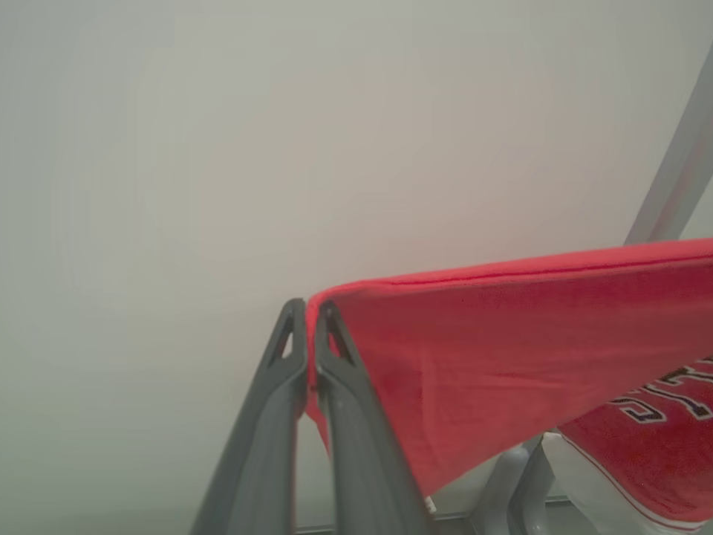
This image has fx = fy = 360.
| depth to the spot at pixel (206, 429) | 14.5 inches |
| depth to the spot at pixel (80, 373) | 11.8 inches |
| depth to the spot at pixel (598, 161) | 12.6 inches |
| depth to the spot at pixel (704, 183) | 15.2 inches |
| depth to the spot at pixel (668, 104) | 12.9 inches |
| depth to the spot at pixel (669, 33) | 11.3 inches |
